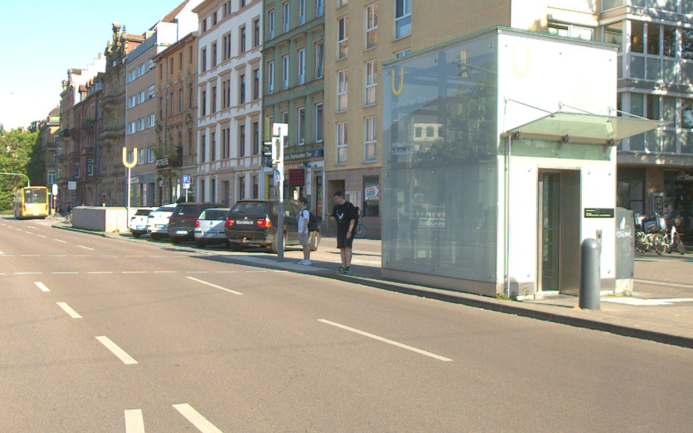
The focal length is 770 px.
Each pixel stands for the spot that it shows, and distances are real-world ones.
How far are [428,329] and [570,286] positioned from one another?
503cm

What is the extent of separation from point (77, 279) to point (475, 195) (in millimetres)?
7623

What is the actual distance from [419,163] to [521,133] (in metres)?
2.40

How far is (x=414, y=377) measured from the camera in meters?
7.04

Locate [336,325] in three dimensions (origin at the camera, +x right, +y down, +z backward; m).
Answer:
(-0.13, 1.32, -9.77)

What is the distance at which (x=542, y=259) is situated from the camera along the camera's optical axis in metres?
13.8

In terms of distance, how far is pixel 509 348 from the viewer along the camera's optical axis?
870 cm

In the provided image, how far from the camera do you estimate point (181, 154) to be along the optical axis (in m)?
67.0

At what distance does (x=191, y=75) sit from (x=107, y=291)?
5396 cm

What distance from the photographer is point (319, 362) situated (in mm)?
7518

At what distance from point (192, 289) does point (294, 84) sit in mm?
34417

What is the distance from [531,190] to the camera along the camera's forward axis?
12966mm

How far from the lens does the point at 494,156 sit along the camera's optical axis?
12.7m

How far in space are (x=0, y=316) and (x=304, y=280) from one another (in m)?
6.69

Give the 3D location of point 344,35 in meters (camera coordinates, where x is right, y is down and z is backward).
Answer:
(-0.09, -9.23, -40.98)

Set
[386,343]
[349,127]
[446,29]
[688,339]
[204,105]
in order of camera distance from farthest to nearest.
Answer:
1. [204,105]
2. [349,127]
3. [446,29]
4. [688,339]
5. [386,343]

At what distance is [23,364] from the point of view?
7.08 meters

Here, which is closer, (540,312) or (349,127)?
(540,312)

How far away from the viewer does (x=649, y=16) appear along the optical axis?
3064 cm

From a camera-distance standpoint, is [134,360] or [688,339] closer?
[134,360]

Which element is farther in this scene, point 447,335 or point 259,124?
point 259,124

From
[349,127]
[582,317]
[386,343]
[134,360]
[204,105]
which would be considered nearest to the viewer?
[134,360]

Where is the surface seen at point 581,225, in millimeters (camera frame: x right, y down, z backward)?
(4115, 154, -13641)
